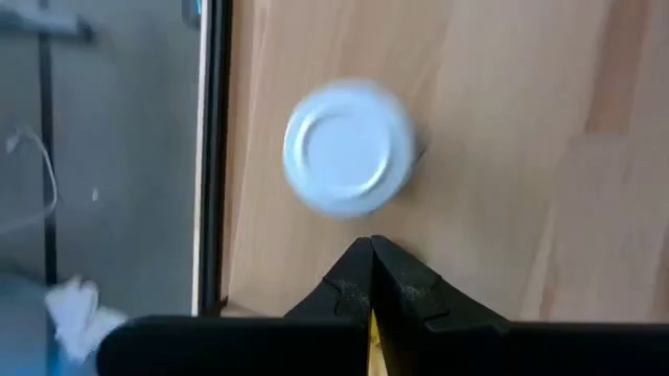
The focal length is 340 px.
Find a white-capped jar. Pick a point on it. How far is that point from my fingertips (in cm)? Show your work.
Where the fingertips would meet: pixel (368, 250), depth ≈ 11.0 cm
White-capped jar: pixel (350, 149), depth ≈ 10.9 cm
Forward = object depth - fingertip depth = 10.9 - 11.0 = -0.1 cm
Right of the fingertips ≈ -0.6 cm
Down from the fingertips ≈ -3.2 cm
Total distance = sqrt(forward^2 + right^2 + down^2) = sqrt((-0.1)^2 + (-0.6)^2 + (-3.2)^2) = 3.3 cm
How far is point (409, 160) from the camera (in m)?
0.108
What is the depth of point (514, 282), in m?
0.201
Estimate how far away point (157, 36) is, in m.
1.307
